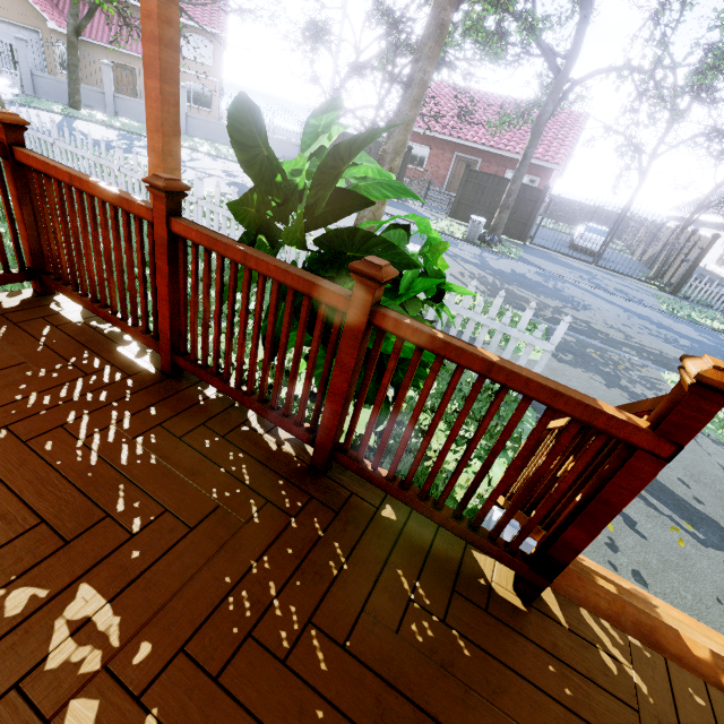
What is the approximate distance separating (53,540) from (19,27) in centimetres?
3352

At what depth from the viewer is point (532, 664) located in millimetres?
1336

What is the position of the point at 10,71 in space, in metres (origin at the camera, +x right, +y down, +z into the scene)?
(-16.78, -13.86, 17.30)

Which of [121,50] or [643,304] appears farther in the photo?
[121,50]

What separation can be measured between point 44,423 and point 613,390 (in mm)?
6853

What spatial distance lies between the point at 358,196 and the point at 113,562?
1.75m

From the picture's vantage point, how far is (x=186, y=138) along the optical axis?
65.8ft

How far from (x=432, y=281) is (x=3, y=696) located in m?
2.65

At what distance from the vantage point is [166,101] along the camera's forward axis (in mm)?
2564

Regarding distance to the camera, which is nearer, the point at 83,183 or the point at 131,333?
the point at 83,183

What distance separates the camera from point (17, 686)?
98 centimetres

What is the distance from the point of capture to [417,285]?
260 centimetres

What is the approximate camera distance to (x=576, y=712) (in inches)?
49.0

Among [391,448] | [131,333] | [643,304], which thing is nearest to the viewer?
[131,333]

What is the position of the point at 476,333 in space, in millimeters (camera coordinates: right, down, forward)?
(2027, -509, 6391)

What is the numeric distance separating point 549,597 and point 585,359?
247 inches

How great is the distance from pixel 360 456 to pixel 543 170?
24691 mm

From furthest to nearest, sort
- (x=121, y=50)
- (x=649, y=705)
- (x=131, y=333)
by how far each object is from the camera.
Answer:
(x=121, y=50) > (x=131, y=333) > (x=649, y=705)

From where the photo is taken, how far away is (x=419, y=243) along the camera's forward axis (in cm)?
1227

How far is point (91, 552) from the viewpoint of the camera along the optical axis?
1.29 m

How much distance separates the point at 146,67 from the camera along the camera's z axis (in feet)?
8.13

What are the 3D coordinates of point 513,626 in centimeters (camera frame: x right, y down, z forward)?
(60, 105, 143)

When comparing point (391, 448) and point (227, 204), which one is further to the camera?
point (391, 448)
